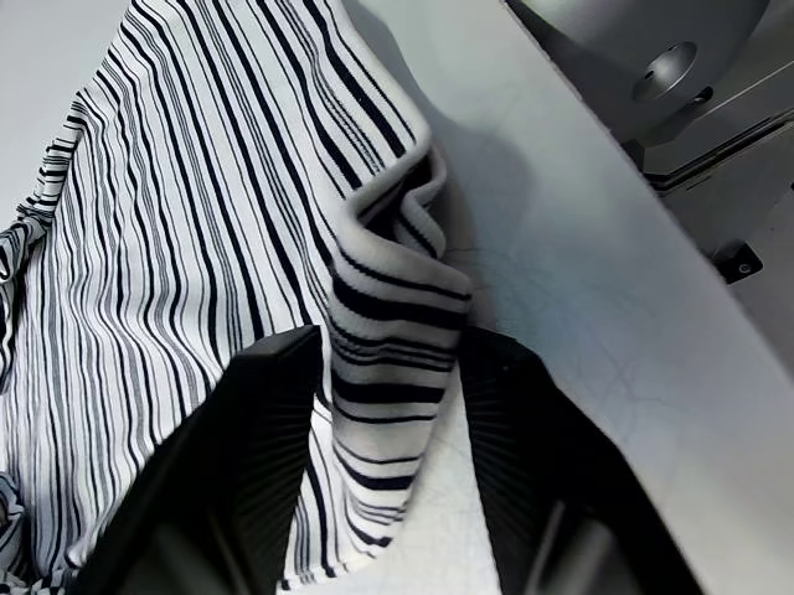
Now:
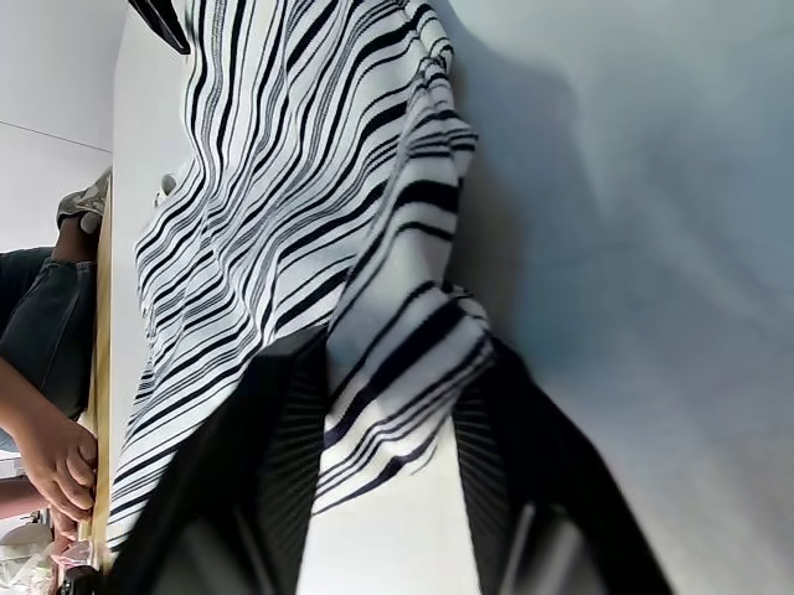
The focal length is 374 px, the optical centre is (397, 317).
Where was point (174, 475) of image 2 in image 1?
on the gripper
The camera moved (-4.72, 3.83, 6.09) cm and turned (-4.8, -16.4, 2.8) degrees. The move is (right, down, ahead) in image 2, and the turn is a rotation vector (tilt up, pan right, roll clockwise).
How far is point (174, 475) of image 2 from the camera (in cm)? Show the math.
Match in image 1: it moves with the camera, so can't triangulate
Depth by eye ≈ 5.8 cm
